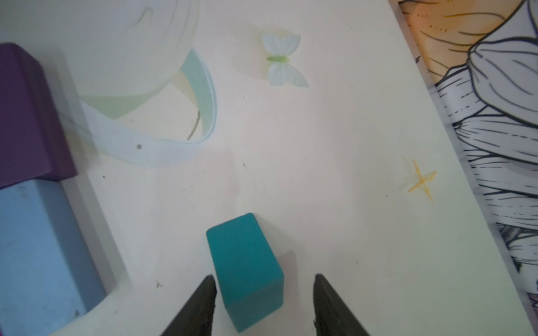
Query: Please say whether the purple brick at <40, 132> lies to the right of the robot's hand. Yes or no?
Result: no
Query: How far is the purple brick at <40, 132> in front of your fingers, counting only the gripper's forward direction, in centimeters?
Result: approx. 2.1 cm
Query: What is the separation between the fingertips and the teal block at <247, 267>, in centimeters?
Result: approx. 1.3 cm
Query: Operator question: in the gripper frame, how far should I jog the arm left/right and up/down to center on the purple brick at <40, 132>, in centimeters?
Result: left: 10.3 cm / up: 6.6 cm
